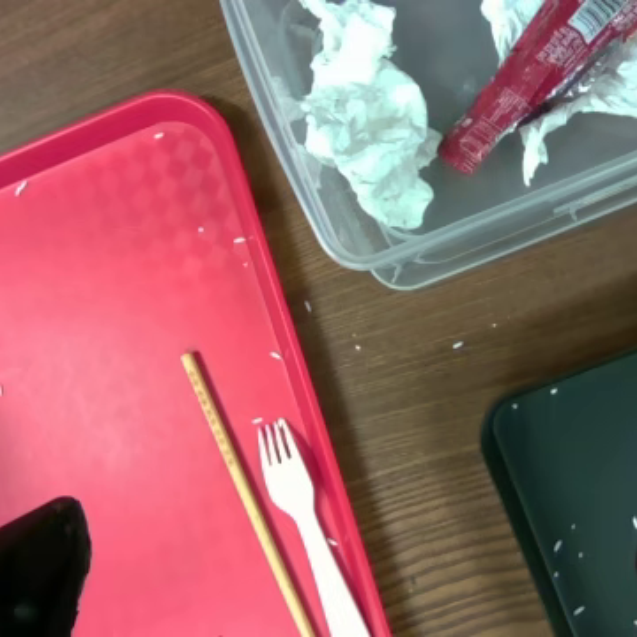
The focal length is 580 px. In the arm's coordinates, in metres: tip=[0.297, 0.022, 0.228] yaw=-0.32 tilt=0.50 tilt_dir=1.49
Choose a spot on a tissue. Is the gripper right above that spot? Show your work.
Tissue: pixel (370, 138)
Spot straight below the gripper: (417, 399)
Error right in the picture: about -0.022 m
Error up in the picture: about 0.136 m
Picture right, in the arm's axes = (cos(yaw), sin(yaw)) = (cos(-0.32), sin(-0.32)) = (0.949, -0.315)
Picture up, in the arm's axes = (-sin(yaw), cos(yaw)) = (0.315, 0.949)
Move = error right * picture right + error up * picture up = -0.022 * (0.949, -0.315) + 0.136 * (0.315, 0.949) = (0.022, 0.136) m
Target = tip + move = (0.297, 0.022) + (0.022, 0.136) = (0.319, 0.158) m
Length of the move = sqrt(0.022^2 + 0.136^2) = 0.138 m
Lined up (within 0.02 m)? 0.138 >= 0.02, so no
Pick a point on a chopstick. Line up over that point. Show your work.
Chopstick: pixel (213, 416)
Spot straight below the gripper: (417, 399)
Error right in the picture: about -0.121 m
Error up in the picture: about -0.012 m
Picture right, in the arm's axes = (cos(yaw), sin(yaw)) = (cos(-0.32), sin(-0.32)) = (0.949, -0.315)
Picture up, in the arm's axes = (-sin(yaw), cos(yaw)) = (0.315, 0.949)
Move = error right * picture right + error up * picture up = -0.121 * (0.949, -0.315) + (-0.012) * (0.315, 0.949) = (-0.119, 0.027) m
Target = tip + move = (0.297, 0.022) + (-0.119, 0.027) = (0.178, 0.049) m
Length of the move = sqrt((-0.119)^2 + 0.027^2) = 0.122 m
Lined up before the move (within 0.02 m)? 0.122 >= 0.02, so no
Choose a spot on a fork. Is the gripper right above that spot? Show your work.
Fork: pixel (283, 468)
Spot straight below the gripper: (417, 399)
Error right in the picture: about -0.077 m
Error up in the picture: about -0.040 m
Picture right, in the arm's axes = (cos(yaw), sin(yaw)) = (cos(-0.32), sin(-0.32)) = (0.949, -0.315)
Picture up, in the arm's axes = (-sin(yaw), cos(yaw)) = (0.315, 0.949)
Move = error right * picture right + error up * picture up = -0.077 * (0.949, -0.315) + (-0.040) * (0.315, 0.949) = (-0.086, -0.014) m
Target = tip + move = (0.297, 0.022) + (-0.086, -0.014) = (0.211, 0.008) m
Length of the move = sqrt((-0.086)^2 + (-0.014)^2) = 0.087 m
Lined up (within 0.02 m)? 0.087 >= 0.02, so no
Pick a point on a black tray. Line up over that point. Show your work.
Black tray: pixel (570, 452)
Spot straight below the gripper: (417, 399)
Error right in the picture: about 0.084 m
Error up in the picture: about -0.027 m
Picture right, in the arm's axes = (cos(yaw), sin(yaw)) = (cos(-0.32), sin(-0.32)) = (0.949, -0.315)
Picture up, in the arm's axes = (-sin(yaw), cos(yaw)) = (0.315, 0.949)
Move = error right * picture right + error up * picture up = 0.084 * (0.949, -0.315) + (-0.027) * (0.315, 0.949) = (0.071, -0.052) m
Target = tip + move = (0.297, 0.022) + (0.071, -0.052) = (0.368, -0.030) m
Length of the move = sqrt(0.071^2 + (-0.052)^2) = 0.088 m
Lined up before the move (within 0.02 m)? 0.088 >= 0.02, so no
